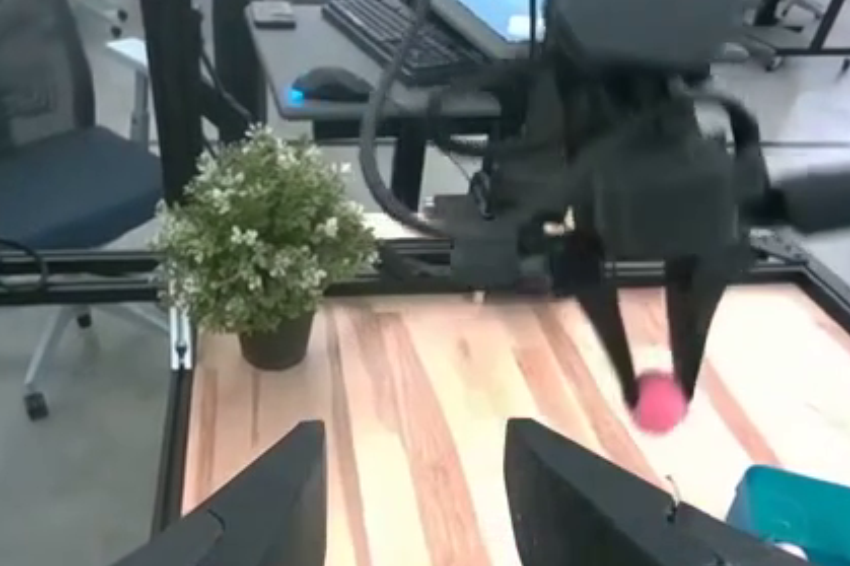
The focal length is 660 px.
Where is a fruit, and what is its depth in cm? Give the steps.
Pixel: (654, 400)
Edge pixels: (659, 370), (659, 435)
Size in the image = 435 - 370 = 65 px
Real size ≈ 3.3 cm
Depth = focal length · real size / size in the image = 660 · 3.3 / 65 = 33.5 cm
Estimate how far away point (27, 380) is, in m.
1.711
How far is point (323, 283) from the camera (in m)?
0.531
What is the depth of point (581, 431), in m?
0.603
